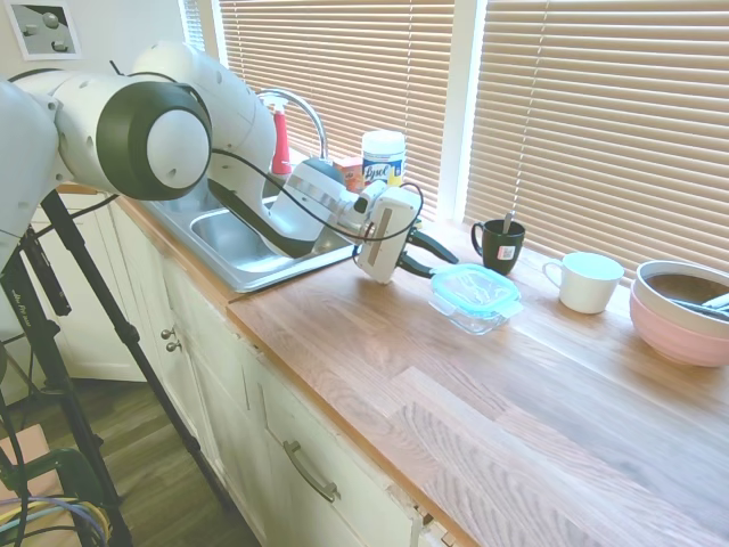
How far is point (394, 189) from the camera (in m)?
0.792
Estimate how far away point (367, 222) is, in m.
0.828
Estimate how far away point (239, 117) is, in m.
0.546
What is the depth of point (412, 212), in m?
0.776
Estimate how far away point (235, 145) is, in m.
0.562
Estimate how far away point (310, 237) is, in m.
0.770
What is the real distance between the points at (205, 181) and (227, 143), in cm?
8.5
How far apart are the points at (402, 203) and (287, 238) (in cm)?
20.5
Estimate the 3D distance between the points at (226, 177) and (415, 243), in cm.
35.9
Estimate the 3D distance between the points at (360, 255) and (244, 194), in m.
0.311
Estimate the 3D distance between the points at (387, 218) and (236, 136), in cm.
33.2
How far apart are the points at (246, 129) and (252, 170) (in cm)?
6.4
